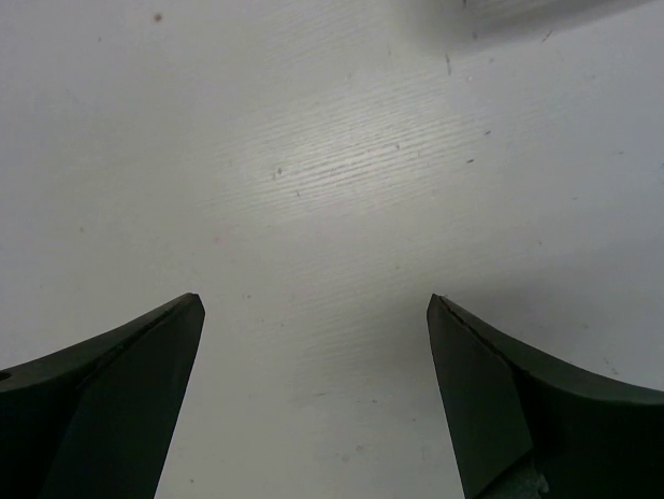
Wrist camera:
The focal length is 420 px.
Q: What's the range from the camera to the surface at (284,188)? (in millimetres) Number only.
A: 325
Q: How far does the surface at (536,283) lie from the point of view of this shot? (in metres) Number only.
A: 0.293
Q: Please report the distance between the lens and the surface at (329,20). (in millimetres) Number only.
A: 307
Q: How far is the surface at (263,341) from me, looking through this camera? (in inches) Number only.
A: 13.4
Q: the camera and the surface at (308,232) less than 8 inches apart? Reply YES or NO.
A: NO
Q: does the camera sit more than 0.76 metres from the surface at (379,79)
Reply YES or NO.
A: NO
